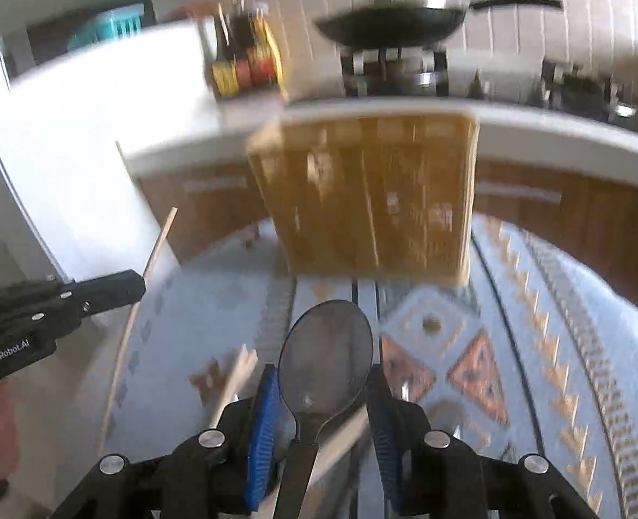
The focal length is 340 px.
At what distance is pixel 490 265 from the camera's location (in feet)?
0.999

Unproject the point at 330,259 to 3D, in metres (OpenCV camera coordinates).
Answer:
(0.011, 0.000, 0.323)

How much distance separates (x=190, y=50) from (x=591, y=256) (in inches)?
38.64

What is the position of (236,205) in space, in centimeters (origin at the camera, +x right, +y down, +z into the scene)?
(-14.9, -10.0, 59.1)

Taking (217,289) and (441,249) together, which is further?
(217,289)

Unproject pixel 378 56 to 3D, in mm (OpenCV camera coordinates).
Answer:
(115, -405, 571)

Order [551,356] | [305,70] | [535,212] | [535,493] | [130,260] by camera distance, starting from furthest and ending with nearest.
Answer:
[305,70]
[130,260]
[535,212]
[551,356]
[535,493]

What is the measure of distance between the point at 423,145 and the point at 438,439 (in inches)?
7.69

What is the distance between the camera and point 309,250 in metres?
0.324

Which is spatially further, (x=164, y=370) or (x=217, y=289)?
(x=217, y=289)

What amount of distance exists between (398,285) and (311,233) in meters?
0.095

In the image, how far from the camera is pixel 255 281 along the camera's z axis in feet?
1.194

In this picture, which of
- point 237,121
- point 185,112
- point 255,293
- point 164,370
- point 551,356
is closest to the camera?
point 551,356

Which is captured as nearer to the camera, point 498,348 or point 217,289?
point 498,348

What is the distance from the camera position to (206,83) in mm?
793

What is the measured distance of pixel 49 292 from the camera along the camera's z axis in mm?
166

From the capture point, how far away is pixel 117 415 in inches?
10.19

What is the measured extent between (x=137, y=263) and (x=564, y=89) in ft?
3.157

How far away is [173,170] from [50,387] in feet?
2.146

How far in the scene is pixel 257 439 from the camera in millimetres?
75

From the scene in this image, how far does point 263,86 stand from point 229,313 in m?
0.752

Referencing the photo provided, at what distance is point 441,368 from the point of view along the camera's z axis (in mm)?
236

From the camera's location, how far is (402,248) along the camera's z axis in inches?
11.25
